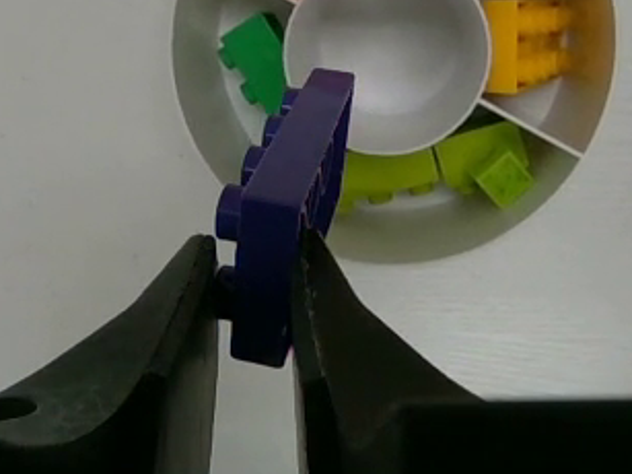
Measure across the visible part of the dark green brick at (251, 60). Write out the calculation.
Actual size ~ 3.3 cm
Edges: (248, 20), (256, 106)
Size in the image = sqrt((256 - 248)**2 + (106 - 20)**2) = 86 px
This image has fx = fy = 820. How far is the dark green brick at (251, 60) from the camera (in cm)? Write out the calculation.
Depth = focal length * actual size / size in the image = 820 * 3.3 / 86 = 31.5 cm
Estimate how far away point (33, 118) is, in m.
0.389
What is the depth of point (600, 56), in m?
0.273
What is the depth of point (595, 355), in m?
0.372
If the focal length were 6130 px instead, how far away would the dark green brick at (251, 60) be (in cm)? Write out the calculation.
Depth = focal length * actual size / size in the image = 6130 * 3.3 / 86 = 235.2 cm
